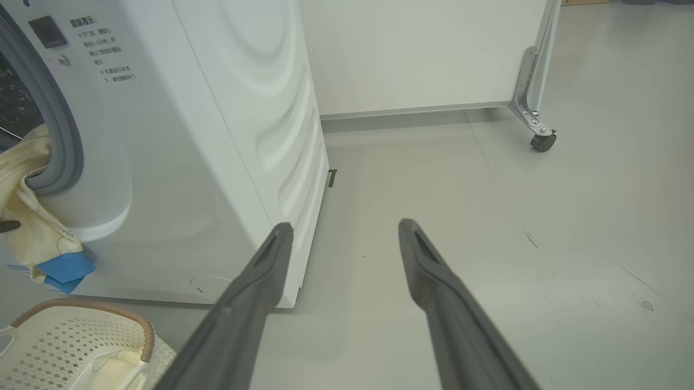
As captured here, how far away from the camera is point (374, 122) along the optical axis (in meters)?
0.930

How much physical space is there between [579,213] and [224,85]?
0.698 meters

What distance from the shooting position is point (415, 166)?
0.734m

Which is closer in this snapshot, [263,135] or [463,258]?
[263,135]

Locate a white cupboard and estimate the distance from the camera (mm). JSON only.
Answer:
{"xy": [422, 54], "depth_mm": 717}

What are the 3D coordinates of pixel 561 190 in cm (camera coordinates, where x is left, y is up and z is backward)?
(-49.2, 0.6, -60.9)

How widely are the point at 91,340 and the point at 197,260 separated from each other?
29.2 cm

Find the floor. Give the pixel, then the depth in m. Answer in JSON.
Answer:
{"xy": [487, 216], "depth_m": 0.582}

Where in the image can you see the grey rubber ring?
(59, 135)

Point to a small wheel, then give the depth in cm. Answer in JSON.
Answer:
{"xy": [543, 141], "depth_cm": 69.3}

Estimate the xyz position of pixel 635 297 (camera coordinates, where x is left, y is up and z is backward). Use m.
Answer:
(-0.475, -0.173, -0.420)

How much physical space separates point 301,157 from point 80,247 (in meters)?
0.364

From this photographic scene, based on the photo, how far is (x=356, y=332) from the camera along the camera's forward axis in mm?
443

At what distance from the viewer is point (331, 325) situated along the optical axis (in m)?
0.458

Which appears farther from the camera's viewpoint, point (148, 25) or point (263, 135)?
point (263, 135)

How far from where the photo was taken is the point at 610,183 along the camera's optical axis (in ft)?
1.971

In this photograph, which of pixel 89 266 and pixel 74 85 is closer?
pixel 74 85

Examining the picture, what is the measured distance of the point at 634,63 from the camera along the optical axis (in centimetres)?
100.2

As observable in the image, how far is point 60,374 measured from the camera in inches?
16.27

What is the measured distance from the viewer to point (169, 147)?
24.0cm

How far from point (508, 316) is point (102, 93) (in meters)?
0.586
